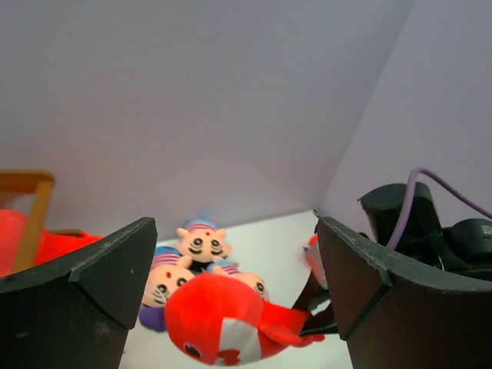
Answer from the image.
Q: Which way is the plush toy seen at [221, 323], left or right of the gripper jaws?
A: The answer is left.
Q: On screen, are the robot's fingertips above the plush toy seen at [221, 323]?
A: Yes.
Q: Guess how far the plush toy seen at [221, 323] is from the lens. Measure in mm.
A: Around 321 mm.
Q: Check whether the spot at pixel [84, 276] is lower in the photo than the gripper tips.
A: Yes.
